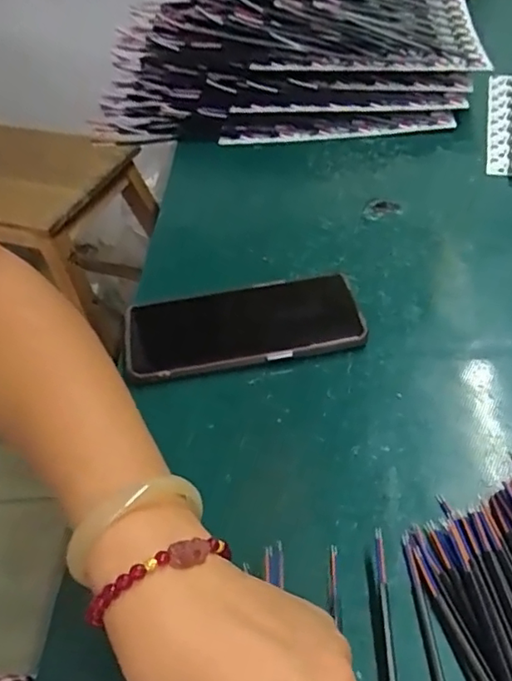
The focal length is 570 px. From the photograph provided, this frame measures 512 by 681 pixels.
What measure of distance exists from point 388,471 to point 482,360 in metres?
0.111

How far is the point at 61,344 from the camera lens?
1.045ft

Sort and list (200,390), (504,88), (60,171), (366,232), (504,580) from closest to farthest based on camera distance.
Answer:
(504,580)
(200,390)
(366,232)
(504,88)
(60,171)

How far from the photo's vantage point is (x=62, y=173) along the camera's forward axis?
43.18 inches

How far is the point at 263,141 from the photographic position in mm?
631

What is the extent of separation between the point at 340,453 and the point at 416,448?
0.048 meters

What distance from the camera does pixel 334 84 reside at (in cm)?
62.6

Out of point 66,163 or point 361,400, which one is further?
point 66,163

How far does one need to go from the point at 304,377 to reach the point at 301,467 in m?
0.076

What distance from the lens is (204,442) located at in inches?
13.94

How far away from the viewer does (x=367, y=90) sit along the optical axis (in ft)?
2.033

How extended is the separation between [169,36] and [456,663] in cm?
65.9

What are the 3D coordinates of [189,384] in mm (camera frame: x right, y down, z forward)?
(-43, 33, 389)

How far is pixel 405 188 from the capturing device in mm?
534

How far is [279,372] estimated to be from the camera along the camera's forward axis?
0.397 m

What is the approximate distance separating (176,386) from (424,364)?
6.63 inches

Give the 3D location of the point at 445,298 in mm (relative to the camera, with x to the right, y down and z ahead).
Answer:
(146, -30, 429)

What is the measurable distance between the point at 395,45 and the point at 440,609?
57.3 cm

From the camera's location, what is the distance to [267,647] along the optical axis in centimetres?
19.1

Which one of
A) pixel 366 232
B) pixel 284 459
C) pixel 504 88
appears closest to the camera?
pixel 284 459

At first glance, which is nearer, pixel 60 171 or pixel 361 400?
pixel 361 400

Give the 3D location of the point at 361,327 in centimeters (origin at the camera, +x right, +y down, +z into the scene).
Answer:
(7.5, -0.7, 39.6)
